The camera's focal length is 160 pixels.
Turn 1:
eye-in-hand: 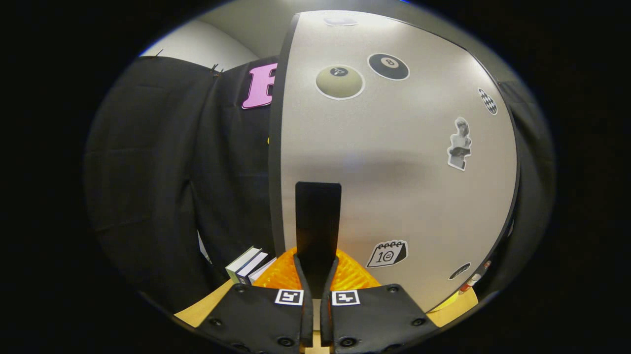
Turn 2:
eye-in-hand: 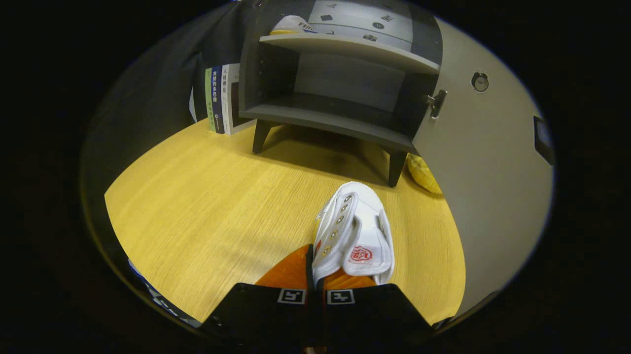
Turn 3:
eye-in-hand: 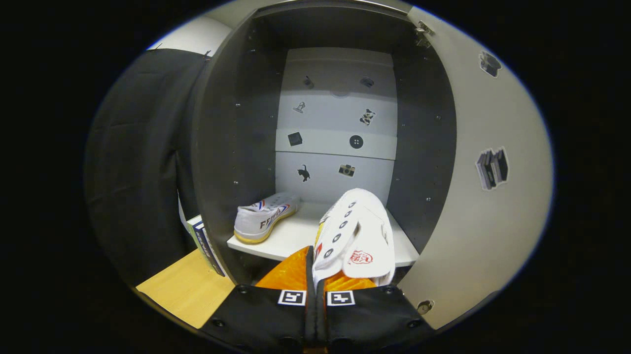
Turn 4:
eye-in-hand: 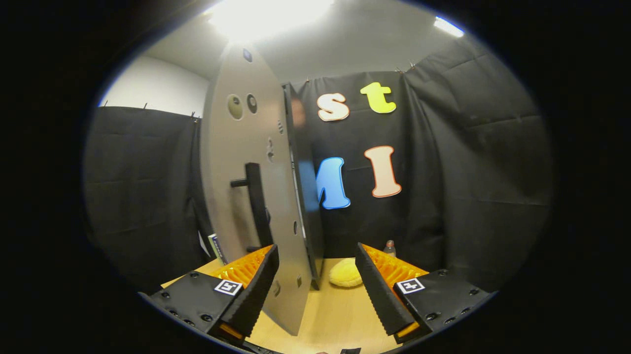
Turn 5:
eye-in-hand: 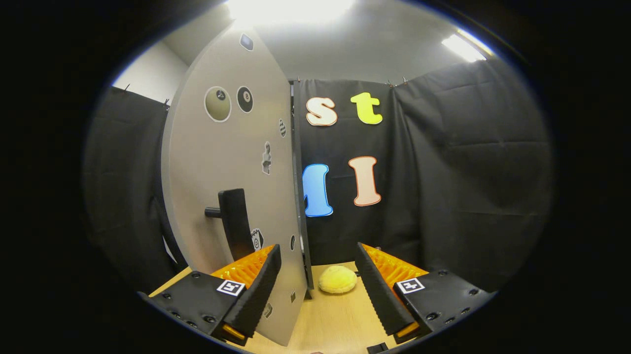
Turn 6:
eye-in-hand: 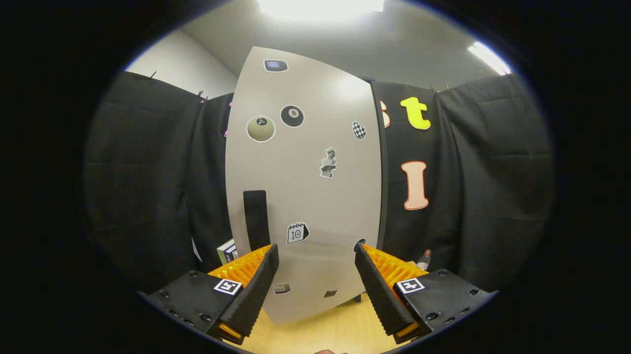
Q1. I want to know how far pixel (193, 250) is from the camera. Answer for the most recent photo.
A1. 0.734 m

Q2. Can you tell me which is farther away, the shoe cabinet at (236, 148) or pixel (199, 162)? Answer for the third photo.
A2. The shoe cabinet at (236, 148)

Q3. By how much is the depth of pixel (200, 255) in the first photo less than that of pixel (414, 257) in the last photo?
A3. 0.123 m

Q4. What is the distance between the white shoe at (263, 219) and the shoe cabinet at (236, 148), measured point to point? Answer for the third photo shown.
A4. 0.159 m

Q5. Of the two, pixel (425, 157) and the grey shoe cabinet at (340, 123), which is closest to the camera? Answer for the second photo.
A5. Pixel (425, 157)

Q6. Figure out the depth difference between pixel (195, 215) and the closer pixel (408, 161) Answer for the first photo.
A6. 0.582 m

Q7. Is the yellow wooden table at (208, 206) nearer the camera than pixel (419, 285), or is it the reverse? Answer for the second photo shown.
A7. Pixel (419, 285)

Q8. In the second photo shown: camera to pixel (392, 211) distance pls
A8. 0.253 m

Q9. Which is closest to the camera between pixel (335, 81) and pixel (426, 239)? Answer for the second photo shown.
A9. Pixel (426, 239)

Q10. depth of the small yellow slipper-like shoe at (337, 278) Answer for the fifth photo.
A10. 0.554 m

